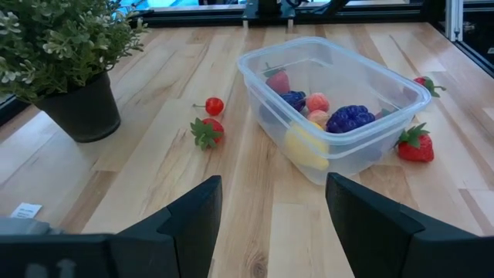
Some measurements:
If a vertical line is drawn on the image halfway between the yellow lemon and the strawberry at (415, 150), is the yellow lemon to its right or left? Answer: left
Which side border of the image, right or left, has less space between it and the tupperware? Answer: right
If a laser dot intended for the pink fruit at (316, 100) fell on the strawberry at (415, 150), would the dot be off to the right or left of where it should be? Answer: right
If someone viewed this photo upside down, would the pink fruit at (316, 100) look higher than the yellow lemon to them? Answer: no
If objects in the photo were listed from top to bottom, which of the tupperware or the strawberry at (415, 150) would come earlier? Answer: the tupperware
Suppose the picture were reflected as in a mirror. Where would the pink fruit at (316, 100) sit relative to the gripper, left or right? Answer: left
